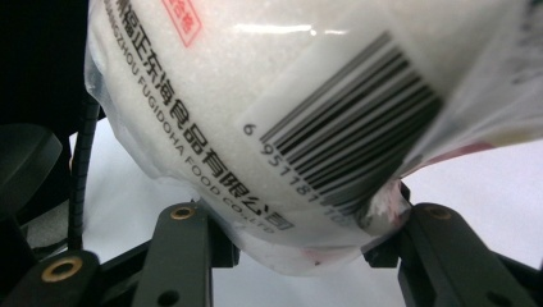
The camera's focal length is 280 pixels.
Quick one: depth of the surface at [322, 287]?
[A] 15.5 centimetres
[B] 10.4 centimetres
Answer:
A
How long would a straight line from the surface at [514, 280] to the surface at [322, 287] be?
[A] 7.7 centimetres
[B] 3.3 centimetres
[C] 11.8 centimetres
[D] 5.1 centimetres
Answer:
C
Camera-wise, the surface at [136, 169] or the surface at [477, 211], which is closer?
[A] the surface at [477, 211]
[B] the surface at [136, 169]
Answer:
A
What's the camera depth reading for the surface at [541, 212]?
[A] 30.9 centimetres
[B] 15.2 centimetres
Answer:
B
how far away is the surface at [514, 280] from the camera in this shot
[A] 14.4 centimetres
[B] 5.0 centimetres
[C] 10.1 centimetres
[D] 7.1 centimetres
Answer:
B
